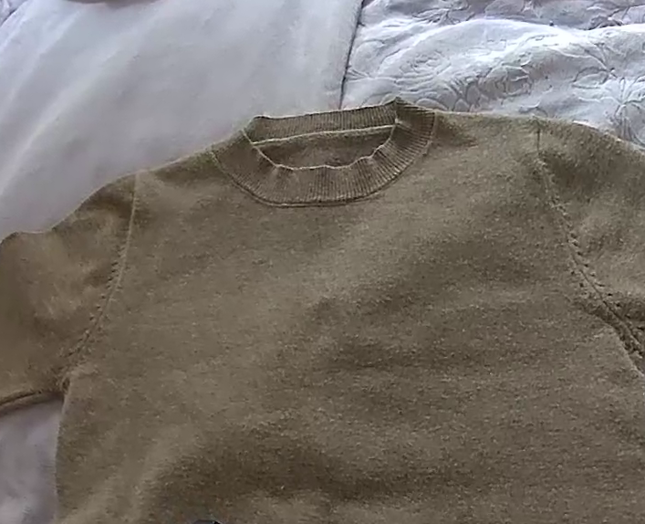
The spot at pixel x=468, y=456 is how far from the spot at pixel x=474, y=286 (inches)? 4.3 inches
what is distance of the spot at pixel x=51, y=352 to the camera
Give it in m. 0.405 metres
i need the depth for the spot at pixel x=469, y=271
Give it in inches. 13.8 inches
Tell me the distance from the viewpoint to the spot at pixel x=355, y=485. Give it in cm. 30.2 centimetres
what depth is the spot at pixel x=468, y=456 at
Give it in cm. 29.4 centimetres
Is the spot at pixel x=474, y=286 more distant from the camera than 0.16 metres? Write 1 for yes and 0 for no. 1
